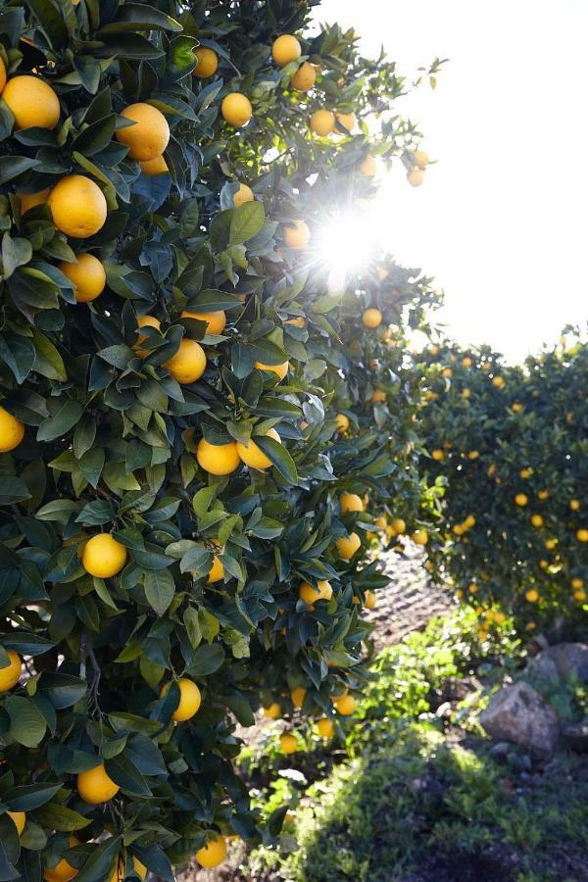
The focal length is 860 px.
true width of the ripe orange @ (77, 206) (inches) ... 3.0
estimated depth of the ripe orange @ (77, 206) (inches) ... 41.2
